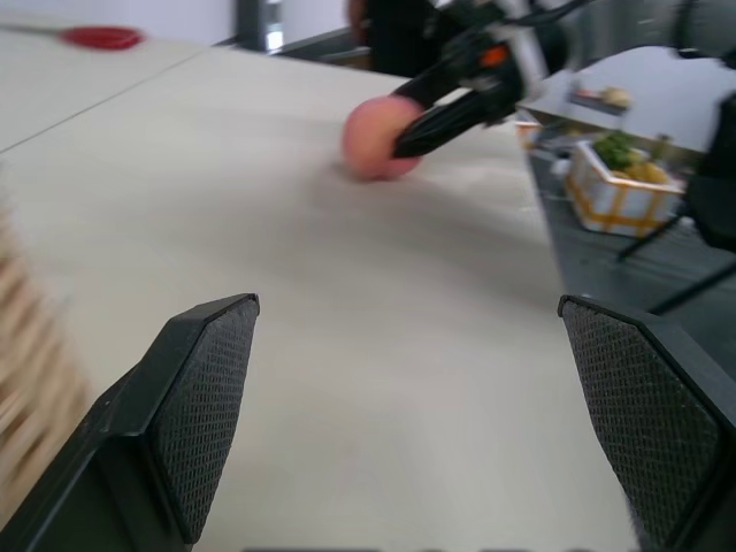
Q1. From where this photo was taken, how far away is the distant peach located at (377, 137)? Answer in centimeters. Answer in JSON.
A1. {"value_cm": 32.0}

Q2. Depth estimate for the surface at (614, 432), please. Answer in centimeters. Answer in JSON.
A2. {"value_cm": 8.1}

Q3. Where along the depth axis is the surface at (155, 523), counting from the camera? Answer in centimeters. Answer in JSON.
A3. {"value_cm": 6.3}

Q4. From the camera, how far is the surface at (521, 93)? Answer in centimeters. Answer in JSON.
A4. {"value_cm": 28.7}

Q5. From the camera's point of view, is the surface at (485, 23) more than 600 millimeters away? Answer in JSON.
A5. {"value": false}

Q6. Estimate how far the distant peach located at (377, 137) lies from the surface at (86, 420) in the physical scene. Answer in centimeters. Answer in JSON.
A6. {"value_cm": 28.8}

